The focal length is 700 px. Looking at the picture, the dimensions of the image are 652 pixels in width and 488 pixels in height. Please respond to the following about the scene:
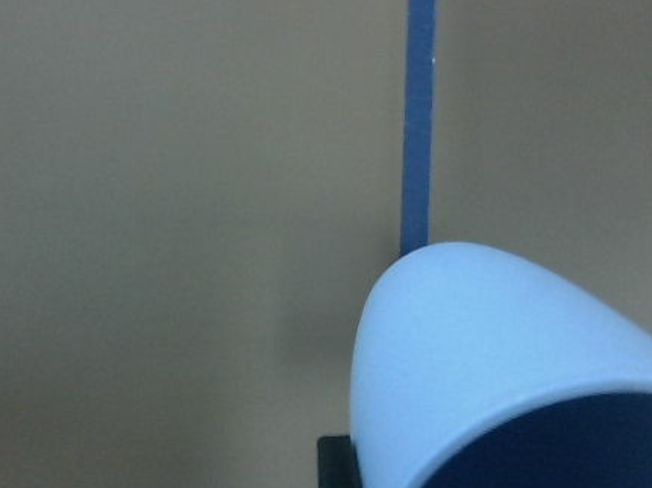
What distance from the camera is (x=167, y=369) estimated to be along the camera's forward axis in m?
0.230

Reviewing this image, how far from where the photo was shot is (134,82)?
0.734 feet

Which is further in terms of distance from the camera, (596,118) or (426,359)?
(596,118)

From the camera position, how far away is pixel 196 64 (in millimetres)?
226

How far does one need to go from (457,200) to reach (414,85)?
0.041 meters

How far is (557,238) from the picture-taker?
244 millimetres

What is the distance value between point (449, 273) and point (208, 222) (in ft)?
0.278

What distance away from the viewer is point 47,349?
0.738ft

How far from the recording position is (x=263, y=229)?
0.759 ft

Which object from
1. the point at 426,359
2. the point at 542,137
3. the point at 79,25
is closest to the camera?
the point at 426,359

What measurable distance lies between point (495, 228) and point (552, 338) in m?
0.093

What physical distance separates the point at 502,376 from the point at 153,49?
0.153 meters

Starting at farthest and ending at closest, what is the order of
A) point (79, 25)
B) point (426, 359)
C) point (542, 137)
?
point (542, 137) → point (79, 25) → point (426, 359)

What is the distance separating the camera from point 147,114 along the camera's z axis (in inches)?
8.86

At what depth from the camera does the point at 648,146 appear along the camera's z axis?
0.247m

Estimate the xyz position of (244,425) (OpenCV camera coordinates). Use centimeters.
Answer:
(-2.7, 6.0, 23.4)

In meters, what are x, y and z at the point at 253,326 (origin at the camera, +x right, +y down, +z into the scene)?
(-0.024, 0.027, 0.233)

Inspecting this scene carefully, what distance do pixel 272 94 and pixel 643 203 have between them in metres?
0.135

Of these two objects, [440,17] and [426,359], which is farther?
[440,17]

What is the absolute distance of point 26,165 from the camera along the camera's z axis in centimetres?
22.1

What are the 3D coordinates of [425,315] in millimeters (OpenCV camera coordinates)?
(23, 17, 166)

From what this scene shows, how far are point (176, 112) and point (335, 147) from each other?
53 mm
